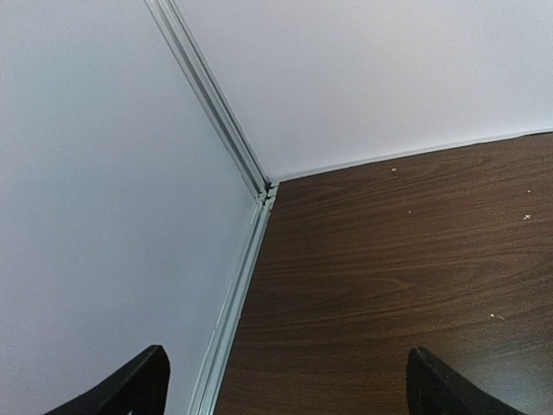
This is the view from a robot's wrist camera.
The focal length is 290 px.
(1) Quick one: depth of pixel [429, 246] in inches? Leave out the unit.
Solution: 11.9
(2) What's the as-the-crow-flies distance from pixel [171, 130] to pixel [429, 246] in inches? Leave out the unit.
Solution: 14.1
(3) How much distance separates the camera from pixel [295, 150] in inches? Leave out the unit.
Solution: 20.1
(4) Is the separation between pixel [433, 326] and the camera under 20 inches? (yes/no)
Solution: yes
(5) Could you check if pixel [237, 73] is closer to the camera than 9.9 inches? (yes/no)
Solution: no
(6) How far does pixel [490, 290] lie from the point of view of this shot in inches? Leave out the unit.
Solution: 9.1
